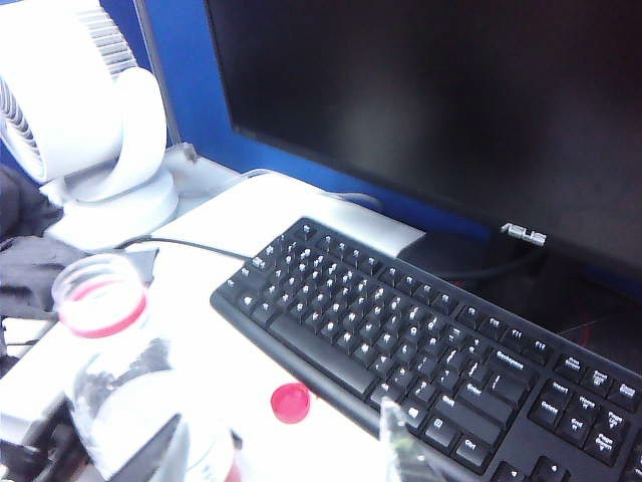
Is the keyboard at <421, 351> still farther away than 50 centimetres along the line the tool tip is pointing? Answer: No.
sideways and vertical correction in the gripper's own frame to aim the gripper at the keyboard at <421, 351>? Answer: Move the gripper 8.4 centimetres right and 19.7 centimetres down.
